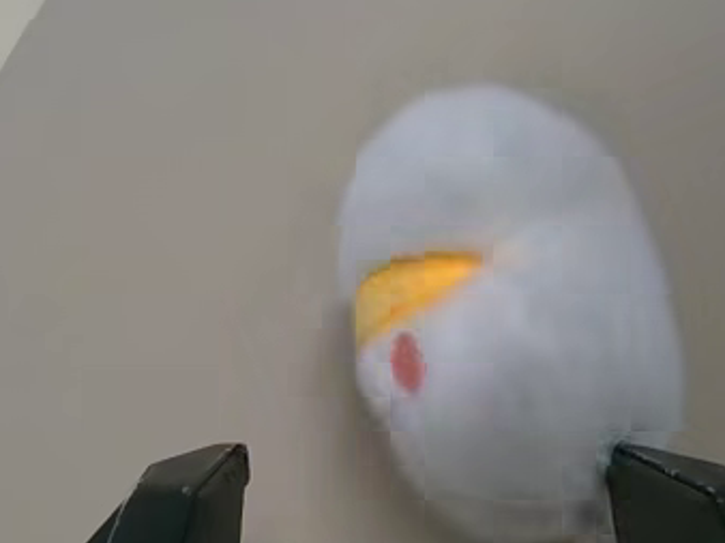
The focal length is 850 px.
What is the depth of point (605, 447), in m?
0.101
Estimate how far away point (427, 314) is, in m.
0.108
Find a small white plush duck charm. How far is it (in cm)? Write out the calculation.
Location: (500, 269)
Edge pixels: (356, 348), (669, 291)
Apparent size = sqrt((669 - 356)^2 + (348 - 291)^2) = 318 px
Actual size ≈ 4.4 cm
Depth = focal length * actual size / apparent size = 850 * 4.4 / 318 = 11.8 cm
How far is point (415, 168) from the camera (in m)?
0.117
